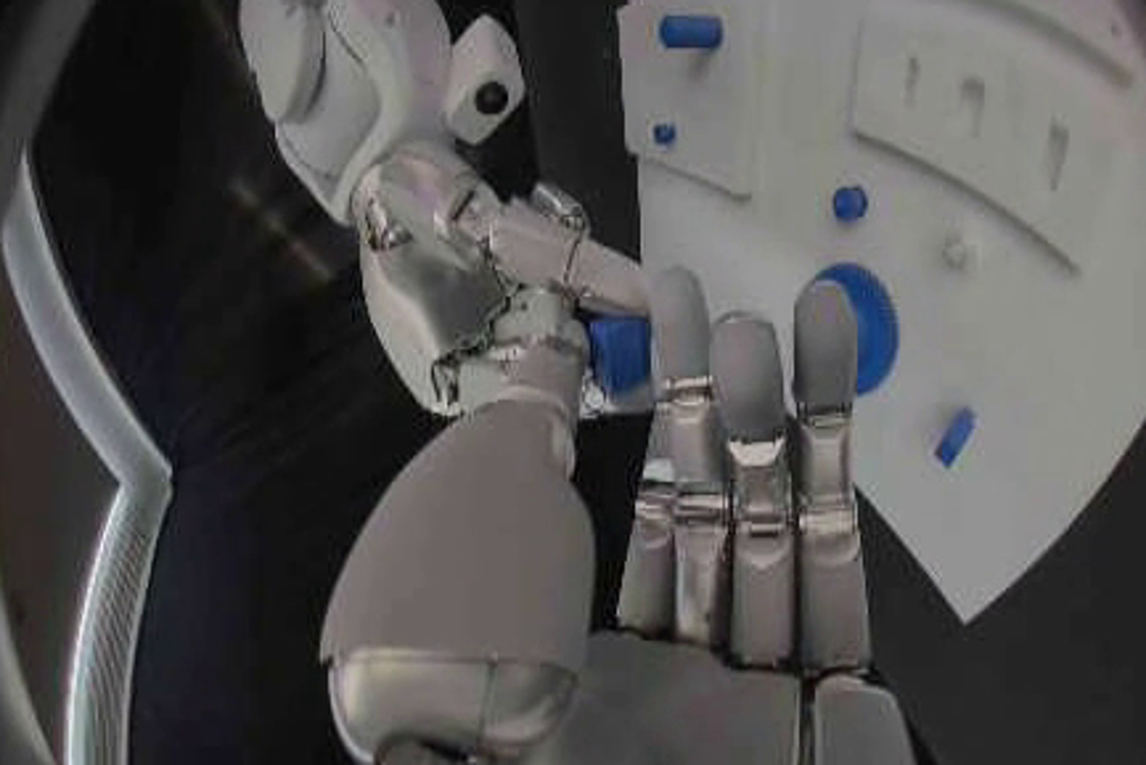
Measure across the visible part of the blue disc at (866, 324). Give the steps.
True span ≈ 5.5 cm
Edges: (845, 263), (886, 380)
Span in pixels = sqrt((886 - 845)^2 + (380 - 263)^2) = 124 px
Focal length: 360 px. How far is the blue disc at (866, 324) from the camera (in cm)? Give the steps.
Depth = focal length * true span / span in pixels = 360 * 5.5 / 124 = 16.0 cm
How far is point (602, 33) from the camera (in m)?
0.265
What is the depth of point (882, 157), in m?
0.121
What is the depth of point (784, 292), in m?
0.213
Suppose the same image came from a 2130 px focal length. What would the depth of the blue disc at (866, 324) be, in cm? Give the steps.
Depth = focal length * true span / span in pixels = 2130 * 5.5 / 124 = 94.5 cm
